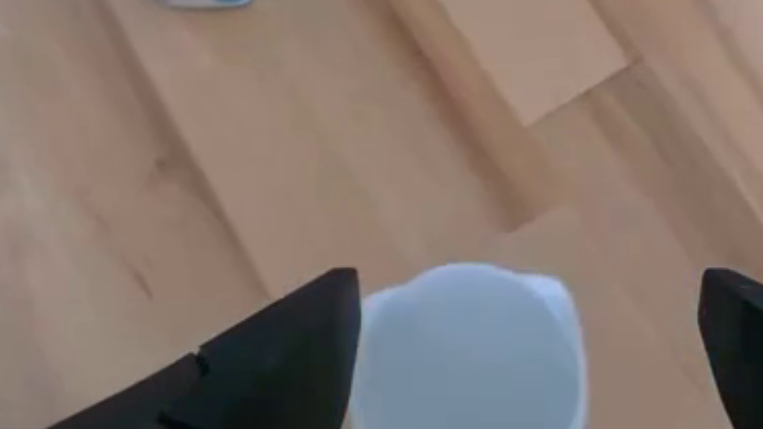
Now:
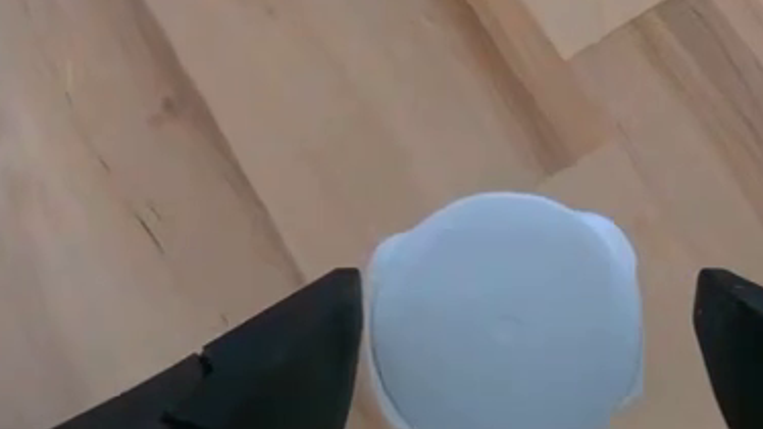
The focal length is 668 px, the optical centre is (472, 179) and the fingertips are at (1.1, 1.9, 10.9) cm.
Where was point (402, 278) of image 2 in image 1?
[382, 329]
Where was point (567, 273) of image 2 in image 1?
[518, 336]
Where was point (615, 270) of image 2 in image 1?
[558, 334]
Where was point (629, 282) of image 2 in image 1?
[570, 344]
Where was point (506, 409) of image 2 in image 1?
out of view
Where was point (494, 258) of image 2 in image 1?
[458, 323]
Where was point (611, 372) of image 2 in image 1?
[552, 420]
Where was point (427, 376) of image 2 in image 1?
[401, 421]
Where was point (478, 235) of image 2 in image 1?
[445, 303]
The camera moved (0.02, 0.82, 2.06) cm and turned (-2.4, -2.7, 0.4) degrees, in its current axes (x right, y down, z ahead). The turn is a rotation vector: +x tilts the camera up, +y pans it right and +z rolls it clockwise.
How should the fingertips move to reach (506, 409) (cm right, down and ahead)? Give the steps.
In image 1: out of view, so can't triangulate
Depth by eye: about 9.4 cm
Right of the camera = (x - centre x) * depth / focal length = (506 - 472) * 9.4 / 668 = 0.5 cm
Down from the camera = (y - centre y) * depth / focal length = (409 - 179) * 9.4 / 668 = 3.2 cm
From the fingertips = (right, down, depth) - fingertips = (0.5, 3.2, 9.4) - (1.1, 1.9, 10.9) = (-0.6, 1.3, -1.5) cm
Would the fingertips close on that exact spot? yes
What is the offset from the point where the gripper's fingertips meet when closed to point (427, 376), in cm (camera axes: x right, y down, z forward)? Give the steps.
In image 1: (401, 421)
Lens distortion: small, but there's too little parallax to triangulate reliably
Depth by eye: about 9.5 cm
Right of the camera = (x - centre x) * depth / focal length = (427 - 472) * 9.5 / 668 = -0.6 cm
Down from the camera = (y - centre y) * depth / focal length = (376 - 179) * 9.5 / 668 = 2.8 cm
From the fingertips = (right, down, depth) - fingertips = (-0.6, 2.8, 9.5) - (1.1, 1.9, 10.9) = (-1.7, 0.9, -1.4) cm
Would the fingertips close on that exact spot? yes
